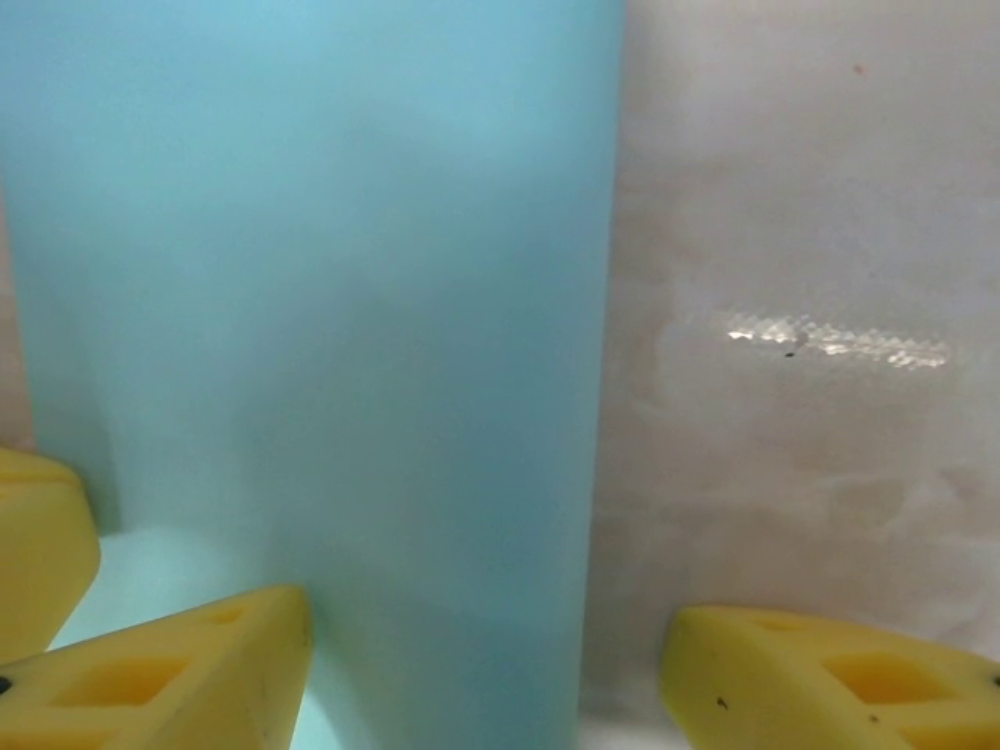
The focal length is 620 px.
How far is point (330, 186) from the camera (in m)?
0.07
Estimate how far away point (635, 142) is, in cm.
7.1
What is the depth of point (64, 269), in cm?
8.0
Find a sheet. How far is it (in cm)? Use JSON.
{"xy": [314, 282], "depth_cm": 7.6}
